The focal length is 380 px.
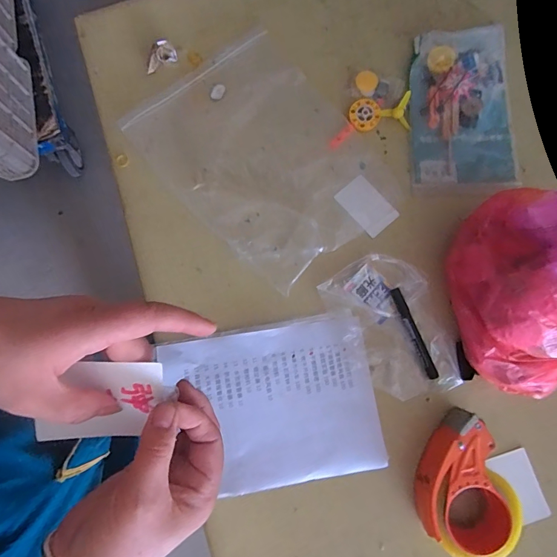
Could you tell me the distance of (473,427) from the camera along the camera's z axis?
47.8 cm

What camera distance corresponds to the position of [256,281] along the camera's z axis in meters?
0.568

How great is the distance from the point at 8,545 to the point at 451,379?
0.533m

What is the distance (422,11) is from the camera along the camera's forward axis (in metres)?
0.659

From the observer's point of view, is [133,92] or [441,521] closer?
[441,521]

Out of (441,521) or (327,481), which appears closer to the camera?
(441,521)

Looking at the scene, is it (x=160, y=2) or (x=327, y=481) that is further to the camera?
(x=160, y=2)

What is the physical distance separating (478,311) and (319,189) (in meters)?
0.282

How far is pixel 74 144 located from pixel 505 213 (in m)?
1.377

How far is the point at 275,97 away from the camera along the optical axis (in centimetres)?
62.7

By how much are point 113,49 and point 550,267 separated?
2.455ft

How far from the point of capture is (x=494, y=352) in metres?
0.487

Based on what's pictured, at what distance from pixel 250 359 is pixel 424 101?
501 mm

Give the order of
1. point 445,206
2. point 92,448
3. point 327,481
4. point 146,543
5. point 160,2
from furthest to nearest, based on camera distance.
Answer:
point 160,2 → point 445,206 → point 327,481 → point 92,448 → point 146,543

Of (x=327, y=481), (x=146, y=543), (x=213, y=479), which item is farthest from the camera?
(x=327, y=481)

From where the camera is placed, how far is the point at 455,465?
473 millimetres

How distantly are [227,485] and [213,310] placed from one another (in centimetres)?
23.8

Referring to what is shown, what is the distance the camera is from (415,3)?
2.174 ft

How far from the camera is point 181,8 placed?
26.30 inches

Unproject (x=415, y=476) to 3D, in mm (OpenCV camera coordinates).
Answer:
(185, 269, 518)

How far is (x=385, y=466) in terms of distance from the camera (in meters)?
0.523

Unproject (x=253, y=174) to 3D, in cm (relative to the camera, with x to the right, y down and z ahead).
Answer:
(-3.9, -16.4, 60.0)

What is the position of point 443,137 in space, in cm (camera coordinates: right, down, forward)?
(26.8, -23.0, 62.1)
